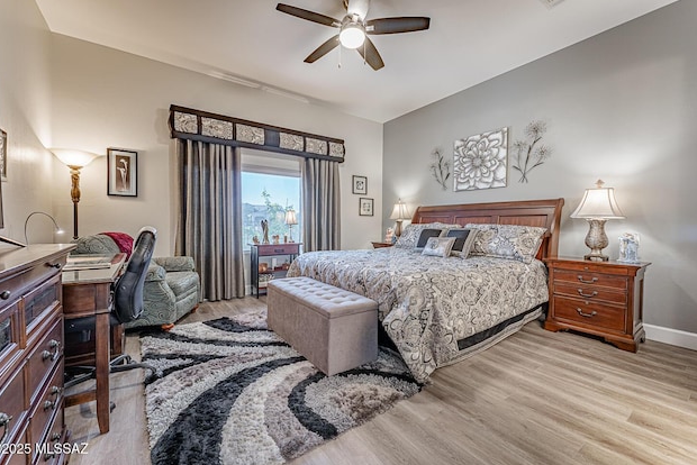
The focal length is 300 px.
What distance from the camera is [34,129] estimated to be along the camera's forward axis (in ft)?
8.88

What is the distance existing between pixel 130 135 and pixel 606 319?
17.9 feet

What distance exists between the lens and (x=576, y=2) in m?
2.69

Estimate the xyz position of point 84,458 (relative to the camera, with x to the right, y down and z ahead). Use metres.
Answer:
(-1.24, 1.06, 1.40)

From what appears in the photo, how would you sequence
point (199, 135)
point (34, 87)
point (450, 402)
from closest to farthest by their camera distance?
point (450, 402), point (34, 87), point (199, 135)

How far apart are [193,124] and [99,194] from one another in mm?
1370

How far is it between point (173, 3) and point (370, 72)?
2.24m

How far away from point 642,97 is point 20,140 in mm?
5576

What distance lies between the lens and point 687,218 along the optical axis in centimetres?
269

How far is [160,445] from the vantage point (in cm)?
147

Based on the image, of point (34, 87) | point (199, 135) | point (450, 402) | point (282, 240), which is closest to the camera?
point (450, 402)

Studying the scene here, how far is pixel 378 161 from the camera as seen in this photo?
19.5ft

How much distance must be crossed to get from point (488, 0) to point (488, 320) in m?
2.84

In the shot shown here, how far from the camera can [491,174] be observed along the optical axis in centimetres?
413

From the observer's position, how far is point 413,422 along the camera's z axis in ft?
5.52

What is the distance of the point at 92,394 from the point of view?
1.60 meters

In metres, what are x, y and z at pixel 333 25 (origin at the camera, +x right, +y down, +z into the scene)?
(-0.13, -1.83, 2.62)

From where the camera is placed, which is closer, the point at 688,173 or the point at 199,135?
the point at 688,173

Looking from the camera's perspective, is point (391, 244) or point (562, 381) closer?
point (562, 381)

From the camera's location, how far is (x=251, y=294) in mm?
4419

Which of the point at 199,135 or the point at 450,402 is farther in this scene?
the point at 199,135

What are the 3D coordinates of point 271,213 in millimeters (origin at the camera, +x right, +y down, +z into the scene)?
(-1255, -301, 4846)

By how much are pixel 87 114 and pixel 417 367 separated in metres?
4.33
